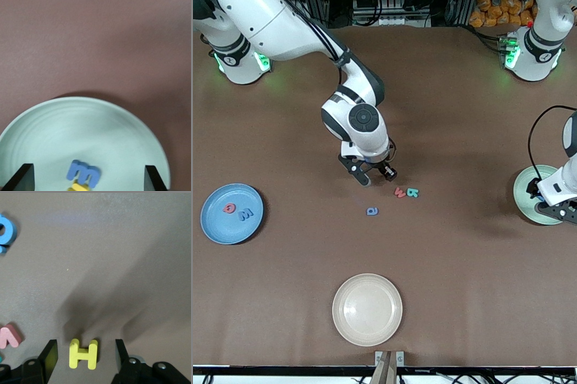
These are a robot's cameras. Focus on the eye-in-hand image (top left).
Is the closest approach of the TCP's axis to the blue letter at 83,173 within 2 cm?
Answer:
no
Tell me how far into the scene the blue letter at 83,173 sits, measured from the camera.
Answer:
24.9 cm
